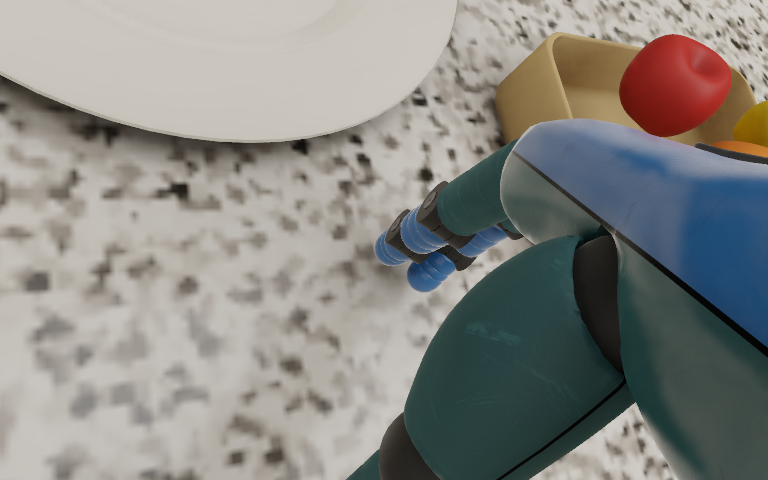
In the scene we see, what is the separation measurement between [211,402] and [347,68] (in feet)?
0.47

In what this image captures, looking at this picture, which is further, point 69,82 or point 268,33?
point 268,33

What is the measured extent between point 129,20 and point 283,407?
152 millimetres

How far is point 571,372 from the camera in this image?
0.265 ft

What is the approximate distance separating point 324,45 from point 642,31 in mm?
258

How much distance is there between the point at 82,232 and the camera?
0.609 feet

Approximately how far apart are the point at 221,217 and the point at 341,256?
4.8 centimetres

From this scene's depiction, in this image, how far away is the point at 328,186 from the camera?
23.3 cm

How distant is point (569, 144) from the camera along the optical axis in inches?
4.29

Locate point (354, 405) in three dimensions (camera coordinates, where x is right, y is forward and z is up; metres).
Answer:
(-0.011, 0.206, -0.061)

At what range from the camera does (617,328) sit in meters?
0.08

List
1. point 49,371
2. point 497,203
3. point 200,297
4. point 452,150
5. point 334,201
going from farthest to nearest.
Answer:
point 452,150, point 334,201, point 200,297, point 49,371, point 497,203

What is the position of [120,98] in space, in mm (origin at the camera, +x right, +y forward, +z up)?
(-88, 189, 47)

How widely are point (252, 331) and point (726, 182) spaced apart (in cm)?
16.1

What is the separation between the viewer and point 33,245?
0.584 feet

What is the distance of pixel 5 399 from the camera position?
16.1cm

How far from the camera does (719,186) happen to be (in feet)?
0.23

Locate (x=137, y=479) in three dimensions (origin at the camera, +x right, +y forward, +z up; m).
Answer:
(-0.074, 0.169, -0.072)

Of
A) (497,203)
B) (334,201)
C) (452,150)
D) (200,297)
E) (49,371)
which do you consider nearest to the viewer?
(497,203)

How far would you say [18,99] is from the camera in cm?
19.1

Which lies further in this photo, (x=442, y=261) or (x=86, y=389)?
(x=442, y=261)

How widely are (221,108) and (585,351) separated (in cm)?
16.5

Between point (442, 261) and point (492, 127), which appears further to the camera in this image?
point (492, 127)
